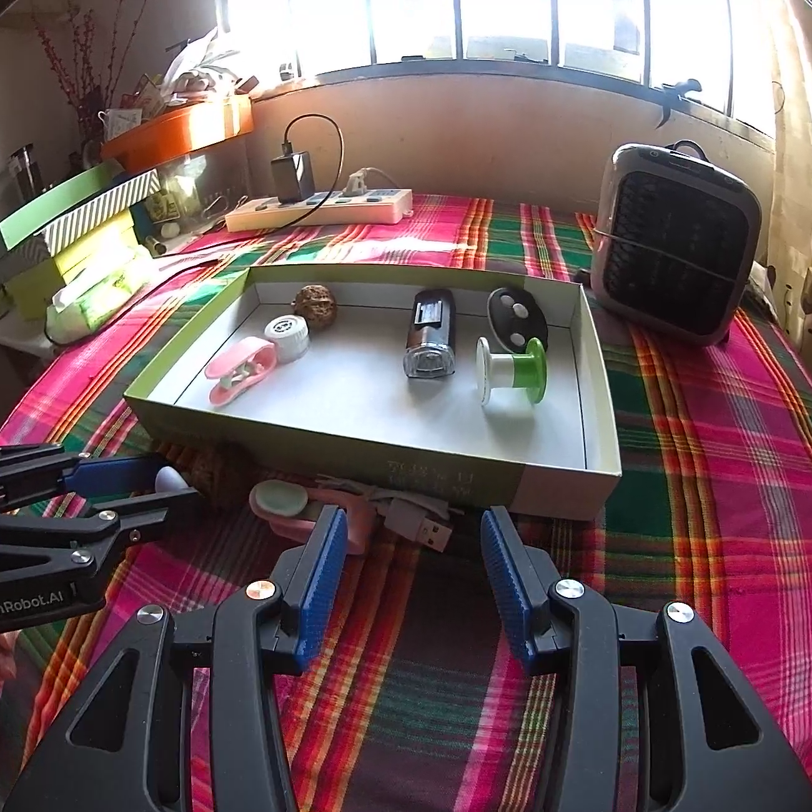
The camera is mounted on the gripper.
Input: Can you estimate how wide the white cap at (287, 331) actually is? Use inches. Tell me briefly.
Output: About 0.9 inches, judging by the image.
Input: distance the pink clip at (238, 368) and the power strip at (387, 207)
Use inches. Tell me briefly.
Output: It's about 11.3 inches.
